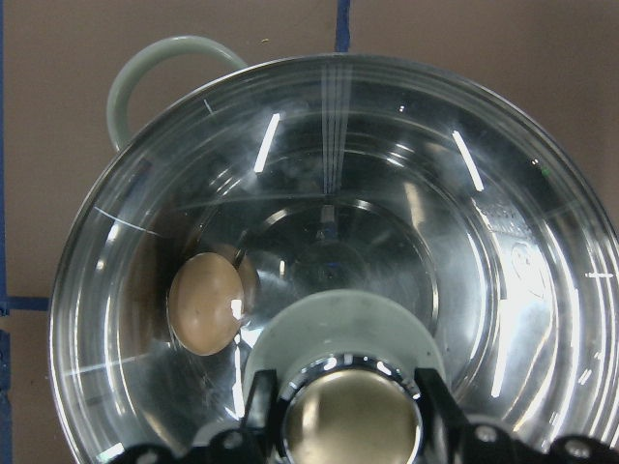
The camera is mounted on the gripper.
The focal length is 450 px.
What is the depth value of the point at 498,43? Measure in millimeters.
308mm
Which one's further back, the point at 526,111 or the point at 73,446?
the point at 526,111
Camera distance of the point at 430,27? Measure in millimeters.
308mm
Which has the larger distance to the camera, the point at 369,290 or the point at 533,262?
the point at 369,290
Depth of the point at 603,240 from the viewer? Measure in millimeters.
182mm
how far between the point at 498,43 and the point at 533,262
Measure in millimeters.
174mm
